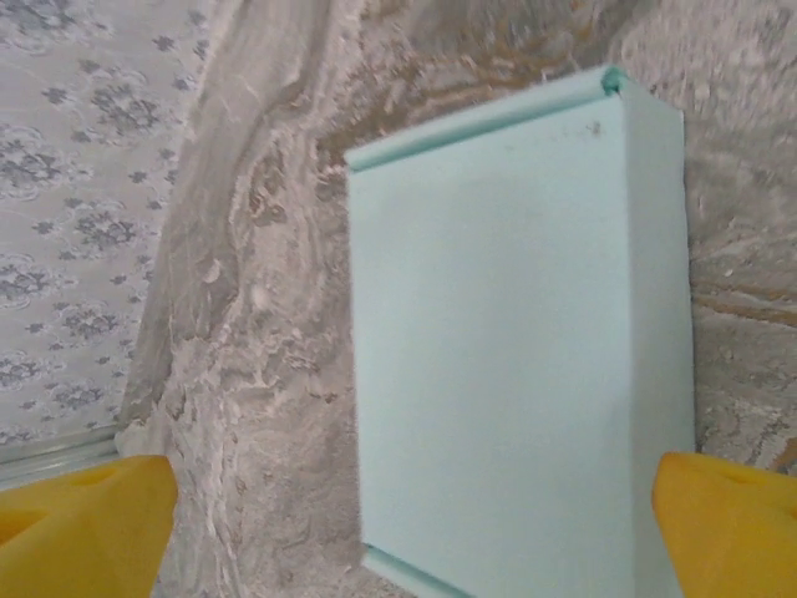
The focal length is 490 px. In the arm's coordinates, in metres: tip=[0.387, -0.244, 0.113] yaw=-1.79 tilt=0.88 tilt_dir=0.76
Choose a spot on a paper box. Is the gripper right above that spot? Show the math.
Paper box: at (517, 350)
Spot straight below the gripper: (544, 433)
Gap right in the picture ≈ -0.008 m
Gap up in the picture ≈ 0.021 m
Picture right, in the arm's axes = (cos(yaw), sin(yaw)) = (cos(-1.79), sin(-1.79)) = (-0.217, -0.976)
Picture up, in the arm's axes = (-sin(yaw), cos(yaw)) = (0.976, -0.217)
Move = gap right * picture right + gap up * picture up = -0.008 * (-0.217, -0.976) + 0.021 * (0.976, -0.217) = (0.022, 0.003) m
Goal = tip + move = (0.387, -0.244) + (0.022, 0.003) = (0.409, -0.241) m
Distance to move = sqrt(0.022^2 + 0.003^2) = 0.022 m
Lined up (within 0.02 m)? 0.022 >= 0.02, so no
